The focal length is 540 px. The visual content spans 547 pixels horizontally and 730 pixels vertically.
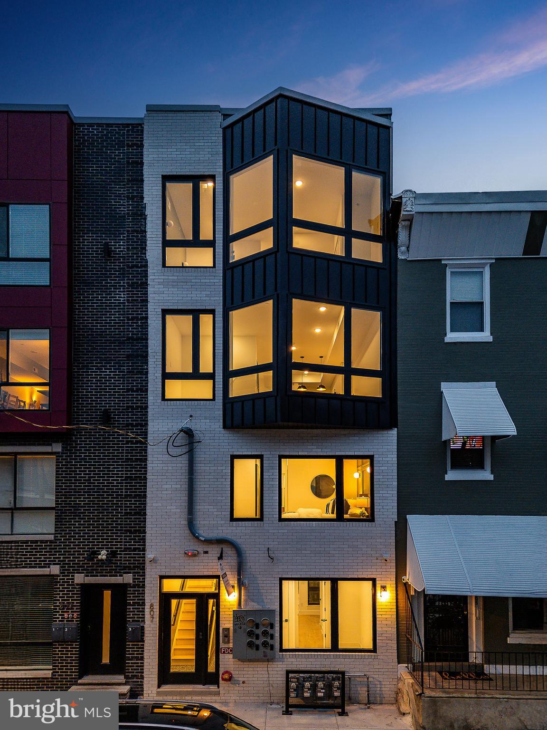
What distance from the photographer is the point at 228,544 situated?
40.2 feet

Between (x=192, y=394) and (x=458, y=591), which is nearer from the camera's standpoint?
(x=458, y=591)

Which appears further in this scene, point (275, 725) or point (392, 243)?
point (392, 243)

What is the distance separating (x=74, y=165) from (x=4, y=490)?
776 centimetres

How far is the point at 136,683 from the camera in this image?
11.9 m

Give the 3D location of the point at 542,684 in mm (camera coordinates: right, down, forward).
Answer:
(5542, 6569, 11227)

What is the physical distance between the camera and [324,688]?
11.4 meters

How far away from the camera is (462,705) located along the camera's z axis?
1055 cm

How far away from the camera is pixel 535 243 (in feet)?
41.5

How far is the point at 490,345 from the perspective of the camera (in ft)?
41.6

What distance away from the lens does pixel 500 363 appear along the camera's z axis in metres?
12.6

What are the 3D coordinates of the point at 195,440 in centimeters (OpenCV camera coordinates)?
(-179, 173, 1254)

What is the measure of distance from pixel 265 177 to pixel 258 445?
238 inches

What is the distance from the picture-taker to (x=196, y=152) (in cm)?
1294

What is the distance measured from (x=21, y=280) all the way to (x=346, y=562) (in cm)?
982

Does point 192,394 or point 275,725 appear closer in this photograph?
point 275,725

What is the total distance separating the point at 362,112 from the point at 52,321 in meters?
8.56

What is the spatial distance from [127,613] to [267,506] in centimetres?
391

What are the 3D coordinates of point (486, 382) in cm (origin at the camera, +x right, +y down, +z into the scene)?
(493, 40, 1259)

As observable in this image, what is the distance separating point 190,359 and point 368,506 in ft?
17.6

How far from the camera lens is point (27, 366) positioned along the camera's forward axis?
12438mm
